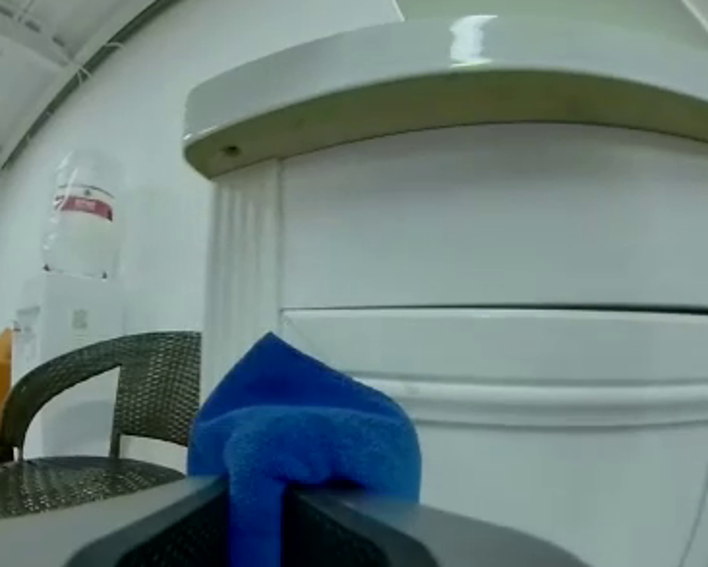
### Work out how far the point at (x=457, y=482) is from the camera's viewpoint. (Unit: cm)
12.1

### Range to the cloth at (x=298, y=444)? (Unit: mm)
88

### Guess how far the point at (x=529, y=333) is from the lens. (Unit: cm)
12.7

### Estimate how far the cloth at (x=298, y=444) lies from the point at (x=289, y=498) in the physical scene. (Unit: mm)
19

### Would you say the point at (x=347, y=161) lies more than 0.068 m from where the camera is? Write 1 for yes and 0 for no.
1

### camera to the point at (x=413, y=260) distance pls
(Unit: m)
0.144

